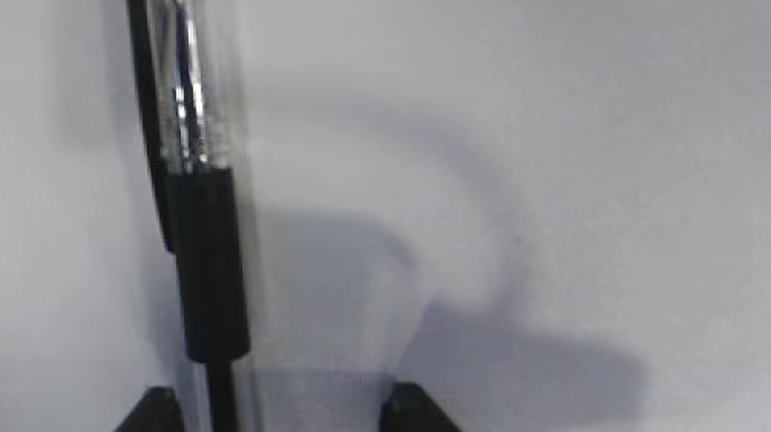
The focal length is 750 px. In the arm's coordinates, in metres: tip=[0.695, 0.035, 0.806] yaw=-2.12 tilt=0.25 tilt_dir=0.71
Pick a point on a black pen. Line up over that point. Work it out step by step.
Black pen: at (180, 98)
Spot straight below the gripper: (282, 393)
Offset right in the picture ≈ -0.015 m
Offset up in the picture ≈ 0.048 m
Picture right, in the arm's axes = (cos(yaw), sin(yaw)) = (cos(-2.12), sin(-2.12)) = (-0.522, -0.853)
Picture up, in the arm's axes = (-sin(yaw), cos(yaw)) = (0.853, -0.522)
Move = offset right · picture right + offset up · picture up = -0.015 · (-0.522, -0.853) + 0.048 · (0.853, -0.522) = (0.049, -0.012) m
Target = tip + move = (0.695, 0.035) + (0.049, -0.012) = (0.744, 0.023) m
Length of the move = √(0.049² + (-0.012)²) = 0.050 m
Lined up to begin with (within 0.02 m)? 0.050 ≥ 0.02, so no
